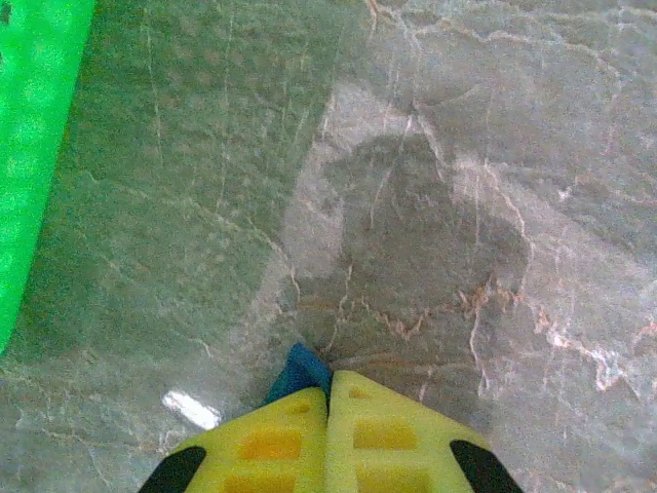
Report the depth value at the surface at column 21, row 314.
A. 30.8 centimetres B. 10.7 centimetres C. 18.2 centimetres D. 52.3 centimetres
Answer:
B
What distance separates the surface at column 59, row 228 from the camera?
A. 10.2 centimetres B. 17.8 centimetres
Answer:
A
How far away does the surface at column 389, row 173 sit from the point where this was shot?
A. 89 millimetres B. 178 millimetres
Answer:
A
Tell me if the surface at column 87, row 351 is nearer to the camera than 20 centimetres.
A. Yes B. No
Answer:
A
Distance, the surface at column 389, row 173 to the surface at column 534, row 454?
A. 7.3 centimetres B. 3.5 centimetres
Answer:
A
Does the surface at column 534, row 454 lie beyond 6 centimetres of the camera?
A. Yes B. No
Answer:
A
